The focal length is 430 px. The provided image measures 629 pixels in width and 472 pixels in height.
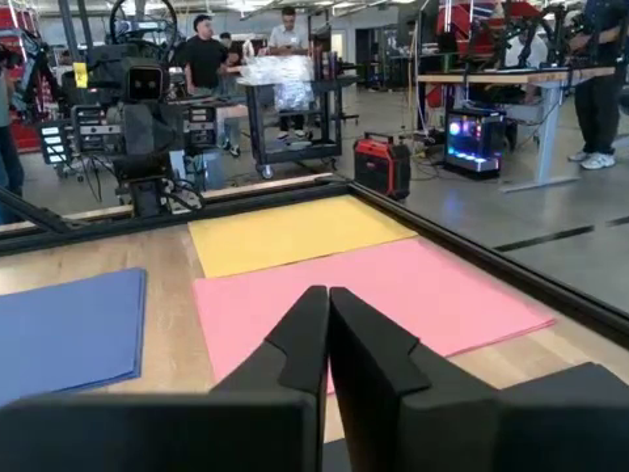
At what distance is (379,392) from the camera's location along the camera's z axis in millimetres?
66

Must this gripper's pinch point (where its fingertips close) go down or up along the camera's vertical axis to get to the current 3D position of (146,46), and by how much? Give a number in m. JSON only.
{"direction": "up", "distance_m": 0.285}

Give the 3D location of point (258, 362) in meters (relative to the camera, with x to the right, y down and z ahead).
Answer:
(-0.009, 0.019, 0.064)

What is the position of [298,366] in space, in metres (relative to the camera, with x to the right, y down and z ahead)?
(-0.003, 0.019, 0.063)

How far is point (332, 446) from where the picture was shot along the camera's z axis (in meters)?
0.267

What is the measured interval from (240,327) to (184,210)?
363 mm

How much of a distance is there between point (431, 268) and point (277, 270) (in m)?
0.180

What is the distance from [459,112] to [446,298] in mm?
2545

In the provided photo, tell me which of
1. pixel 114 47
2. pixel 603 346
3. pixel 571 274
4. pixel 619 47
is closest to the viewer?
pixel 603 346

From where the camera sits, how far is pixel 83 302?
0.475m

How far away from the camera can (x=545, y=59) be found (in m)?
2.577

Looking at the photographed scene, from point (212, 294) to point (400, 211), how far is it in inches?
12.52

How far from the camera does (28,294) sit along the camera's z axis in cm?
50.2

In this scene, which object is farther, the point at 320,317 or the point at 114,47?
the point at 114,47

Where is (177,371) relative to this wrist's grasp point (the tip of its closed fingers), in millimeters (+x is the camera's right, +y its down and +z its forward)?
(-121, 95, 241)

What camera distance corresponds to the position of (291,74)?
8.631 ft

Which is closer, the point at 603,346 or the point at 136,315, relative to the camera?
the point at 603,346

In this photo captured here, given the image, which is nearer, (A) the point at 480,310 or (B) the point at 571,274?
(A) the point at 480,310

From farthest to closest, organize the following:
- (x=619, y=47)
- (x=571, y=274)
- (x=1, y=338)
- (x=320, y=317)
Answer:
(x=619, y=47), (x=571, y=274), (x=1, y=338), (x=320, y=317)

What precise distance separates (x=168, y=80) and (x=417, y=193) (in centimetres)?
214.9

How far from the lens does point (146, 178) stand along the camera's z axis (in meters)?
0.678

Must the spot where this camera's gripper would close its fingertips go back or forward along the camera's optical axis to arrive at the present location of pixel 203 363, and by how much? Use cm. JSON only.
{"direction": "forward", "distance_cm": 24.8}

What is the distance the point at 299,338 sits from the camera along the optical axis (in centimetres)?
7.3

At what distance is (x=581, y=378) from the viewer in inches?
11.74

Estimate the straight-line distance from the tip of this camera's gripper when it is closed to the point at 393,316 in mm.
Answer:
305

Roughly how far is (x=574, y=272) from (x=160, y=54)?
1.684 metres

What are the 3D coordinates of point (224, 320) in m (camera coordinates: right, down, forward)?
(-0.090, 0.085, 0.420)
